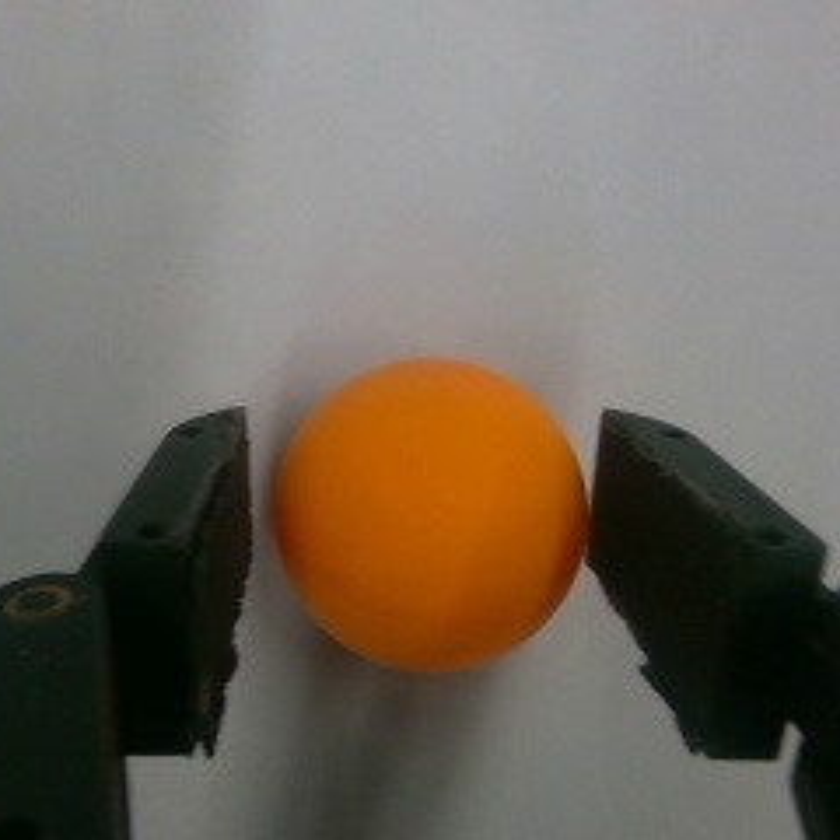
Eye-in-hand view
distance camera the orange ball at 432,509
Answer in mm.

79

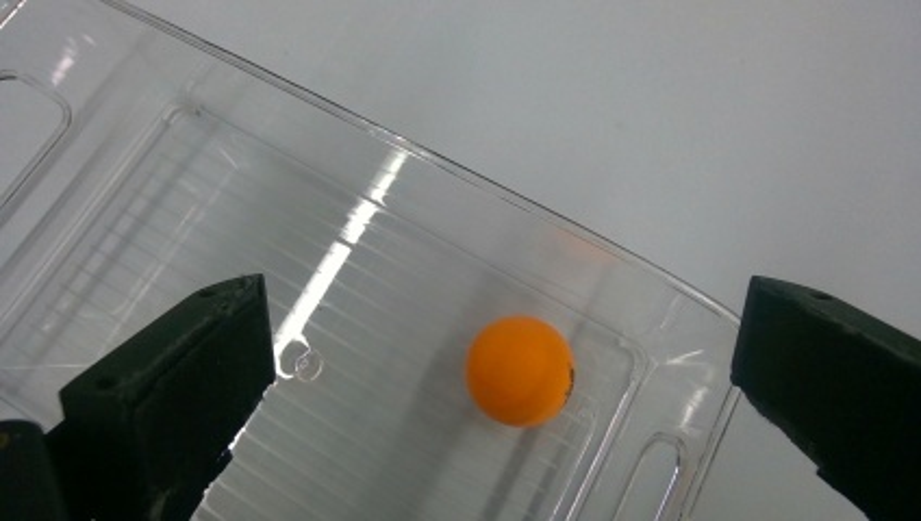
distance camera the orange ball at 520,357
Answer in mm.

164

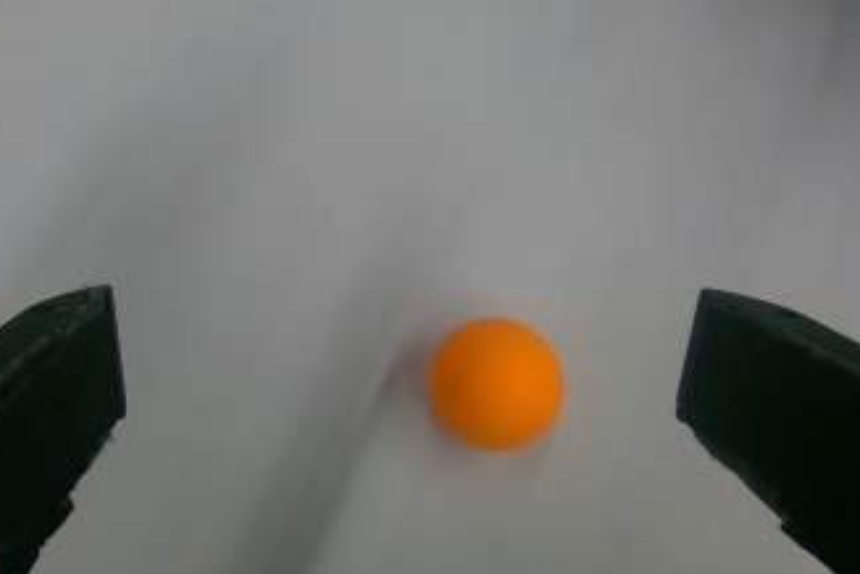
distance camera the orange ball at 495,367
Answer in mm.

164

